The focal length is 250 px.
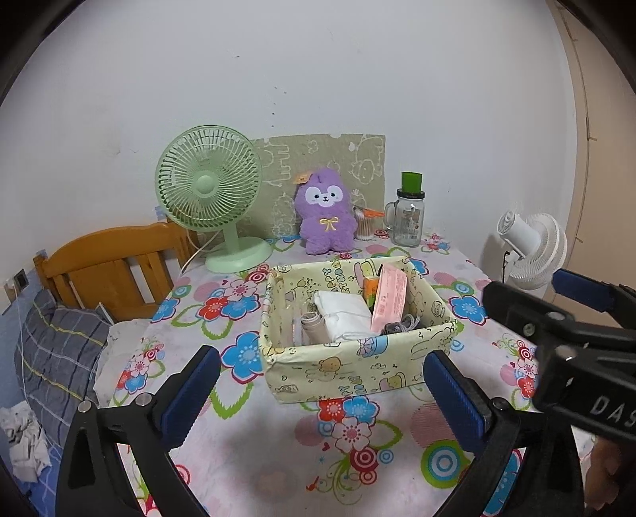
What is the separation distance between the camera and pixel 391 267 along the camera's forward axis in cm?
32.2

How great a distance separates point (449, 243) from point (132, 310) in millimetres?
1099

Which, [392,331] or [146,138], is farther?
[146,138]

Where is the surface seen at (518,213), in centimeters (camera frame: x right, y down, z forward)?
(80.6, -26.4, 73.0)

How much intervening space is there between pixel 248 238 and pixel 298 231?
14.7cm

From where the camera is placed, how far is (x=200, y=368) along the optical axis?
87mm

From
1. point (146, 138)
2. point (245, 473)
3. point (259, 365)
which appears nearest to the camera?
point (245, 473)

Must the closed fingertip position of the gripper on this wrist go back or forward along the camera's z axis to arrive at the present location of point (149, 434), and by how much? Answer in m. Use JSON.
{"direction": "back", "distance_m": 0.083}

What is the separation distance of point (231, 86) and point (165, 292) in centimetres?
66.5

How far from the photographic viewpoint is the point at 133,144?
0.478 metres

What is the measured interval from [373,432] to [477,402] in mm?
193

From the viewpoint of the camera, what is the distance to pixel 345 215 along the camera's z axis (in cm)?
57.1

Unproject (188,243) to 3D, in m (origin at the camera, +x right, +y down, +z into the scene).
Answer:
(-0.378, -0.100, 0.626)

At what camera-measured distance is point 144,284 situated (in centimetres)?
69.8

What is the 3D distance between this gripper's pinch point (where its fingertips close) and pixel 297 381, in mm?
117

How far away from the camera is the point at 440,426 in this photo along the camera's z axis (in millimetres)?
210

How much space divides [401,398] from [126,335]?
628 millimetres

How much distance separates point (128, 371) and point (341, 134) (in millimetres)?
704

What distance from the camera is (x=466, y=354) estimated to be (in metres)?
0.291

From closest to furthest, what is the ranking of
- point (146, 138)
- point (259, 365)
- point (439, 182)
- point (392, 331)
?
point (392, 331)
point (259, 365)
point (146, 138)
point (439, 182)

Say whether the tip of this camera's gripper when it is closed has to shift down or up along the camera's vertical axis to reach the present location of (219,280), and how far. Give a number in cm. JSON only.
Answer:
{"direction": "up", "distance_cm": 3.0}

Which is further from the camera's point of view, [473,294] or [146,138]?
[146,138]

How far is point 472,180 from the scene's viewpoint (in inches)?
25.97

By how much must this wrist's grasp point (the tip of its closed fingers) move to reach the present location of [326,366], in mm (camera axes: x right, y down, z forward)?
(5, 44, 79)

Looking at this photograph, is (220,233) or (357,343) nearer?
(357,343)

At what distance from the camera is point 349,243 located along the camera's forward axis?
22.94 inches

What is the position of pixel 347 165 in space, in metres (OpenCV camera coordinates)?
(0.073, -0.308, 0.618)
